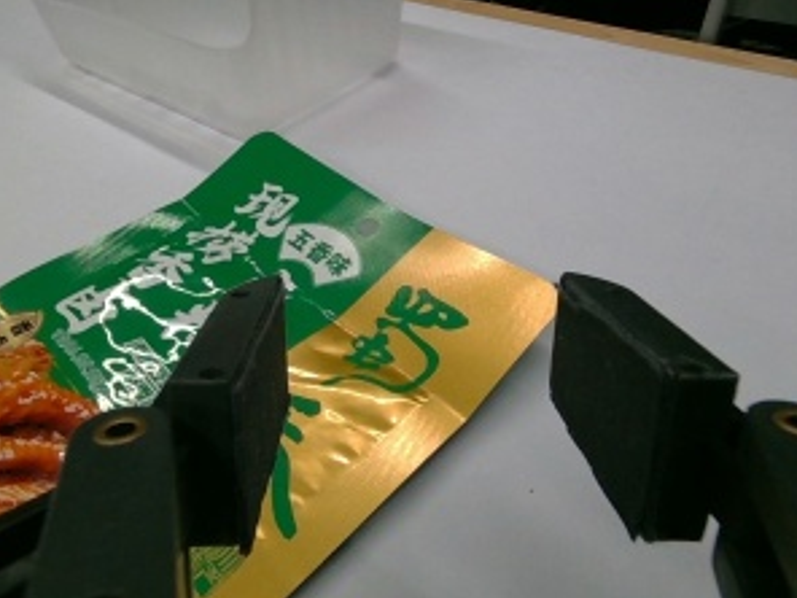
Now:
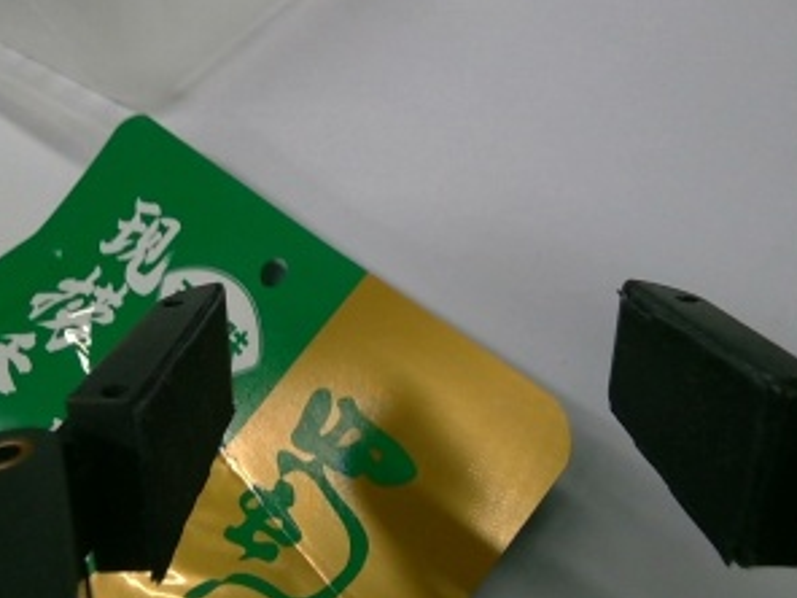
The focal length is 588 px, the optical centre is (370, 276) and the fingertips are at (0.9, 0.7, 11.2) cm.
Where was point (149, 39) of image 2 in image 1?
[273, 89]
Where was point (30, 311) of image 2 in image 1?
[187, 240]
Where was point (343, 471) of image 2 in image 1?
[421, 325]
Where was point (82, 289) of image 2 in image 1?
[221, 233]
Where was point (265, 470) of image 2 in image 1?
[368, 327]
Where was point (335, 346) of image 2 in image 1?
[413, 264]
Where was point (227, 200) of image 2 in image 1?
[333, 186]
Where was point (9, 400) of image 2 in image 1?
[178, 286]
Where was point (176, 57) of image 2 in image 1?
[284, 107]
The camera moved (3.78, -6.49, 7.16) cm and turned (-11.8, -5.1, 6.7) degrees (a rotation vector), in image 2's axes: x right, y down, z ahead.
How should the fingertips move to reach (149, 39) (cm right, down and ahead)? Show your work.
Same point in image 1: (273, 89)
Lens distortion: small
With the camera's turn undone = (273, 89) rotated by (11.8, 5.1, -6.7) degrees = (290, -41)
Disparity in x = 290 - 149 = 141 px
Pixels from centre = 290 - 370 = -80 px
Depth = (focal length * move right - pixels from centre * move ahead) / disparity = (588 * 3.78 - (-80) * 7.16) / 141 = (2222.64 - (-572.8)) / 141 = 2795.44 / 141 = 19.8 cm
Right of the camera = (x - centre x) * depth / focal length = (149 - 370) * 19.8 / 588 = -7.4 cm
Down from the camera = (y - centre y) * depth / focal length = (39 - 276) * 19.8 / 588 = -8.0 cm
Offset = (right, down, depth) - fingertips = (-7.4, -8.0, 19.8) - (0.9, 0.7, 11.2) = (-8.3, -8.7, 8.6) cm
Between the fingers? no
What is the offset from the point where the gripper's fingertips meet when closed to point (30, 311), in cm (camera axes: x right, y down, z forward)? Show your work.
Same point in image 1: (187, 240)
Lens distortion: small
With the camera's turn undone = (187, 240) rotated by (11.8, 5.1, -6.7) degrees = (228, 137)
Disparity in x = 228 - 30 = 198 px
Pixels from centre = 228 - 370 = -142 px
Depth = (focal length * move right - pixels from centre * move ahead) / disparity = (588 * 3.78 - (-142) * 7.16) / 198 = (2222.64 - (-1016.72)) / 198 = 3239.36 / 198 = 16.4 cm
Right of the camera = (x - centre x) * depth / focal length = (30 - 370) * 16.4 / 588 = -9.5 cm
Down from the camera = (y - centre y) * depth / focal length = (311 - 276) * 16.4 / 588 = 1.0 cm
Offset = (right, down, depth) - fingertips = (-9.5, 1.0, 16.4) - (0.9, 0.7, 11.2) = (-10.4, 0.3, 5.2) cm
Between the fingers? no
